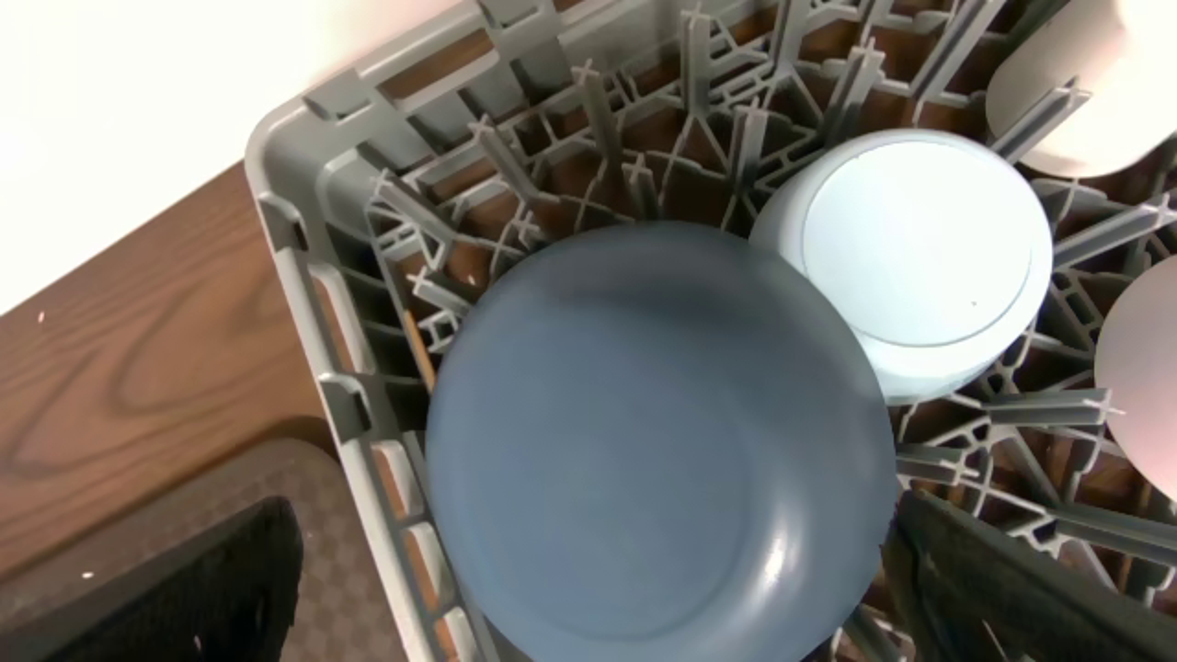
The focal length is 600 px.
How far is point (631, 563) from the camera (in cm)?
21.2
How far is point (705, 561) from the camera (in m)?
0.202
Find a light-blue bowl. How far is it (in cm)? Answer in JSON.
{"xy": [662, 442], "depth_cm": 20.7}
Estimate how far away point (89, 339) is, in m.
0.407
